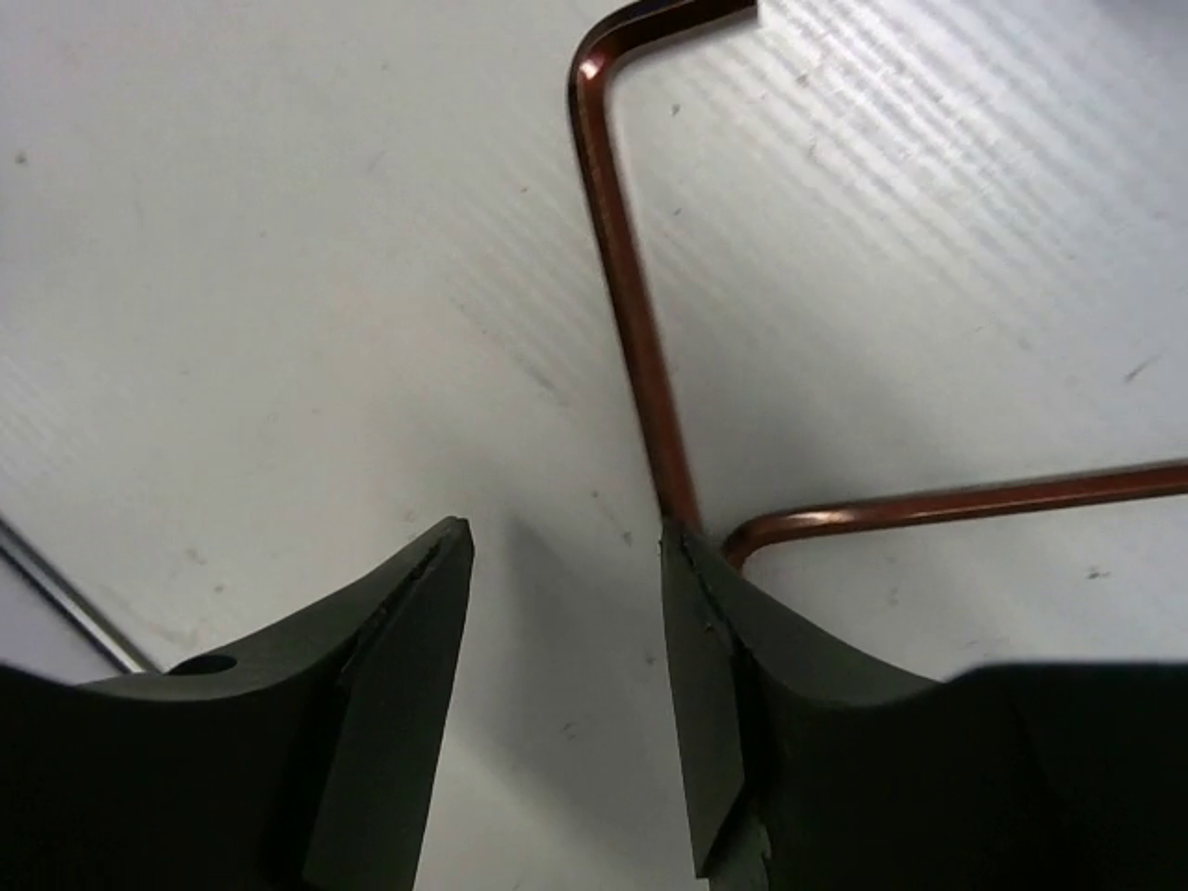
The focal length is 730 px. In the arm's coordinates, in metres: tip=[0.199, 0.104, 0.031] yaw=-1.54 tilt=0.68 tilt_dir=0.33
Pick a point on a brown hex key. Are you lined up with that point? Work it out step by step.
Brown hex key: pixel (600, 175)
Where the gripper would land, going straight down: (590, 504)
Gap right in the picture ≈ 0.003 m
Gap up in the picture ≈ 0.072 m
Picture right, in the arm's axes = (cos(yaw), sin(yaw)) = (cos(-1.54), sin(-1.54)) = (0.031, -1.000)
Picture up, in the arm's axes = (-sin(yaw), cos(yaw)) = (1.000, 0.031)
Move = gap right × picture right + gap up × picture up = 0.003 × (0.031, -1.000) + 0.072 × (1.000, 0.031) = (0.072, -0.001) m
New position = tip + move = (0.199, 0.104) + (0.072, -0.001) = (0.271, 0.103) m
Length of the move = √(0.072² + (-0.001)²) = 0.072 m
Lined up (within 0.02 m)? 0.072 ≥ 0.02, so no
